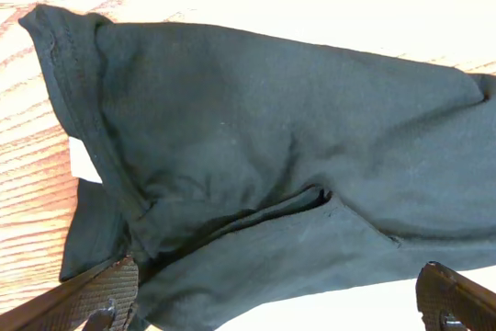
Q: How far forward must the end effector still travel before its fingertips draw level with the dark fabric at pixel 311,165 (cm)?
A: The approach depth from the fingertips to the dark fabric at pixel 311,165 is about 11.8 centimeters.
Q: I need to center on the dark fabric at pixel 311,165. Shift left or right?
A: To reach the dark fabric at pixel 311,165, the hand has to go right.
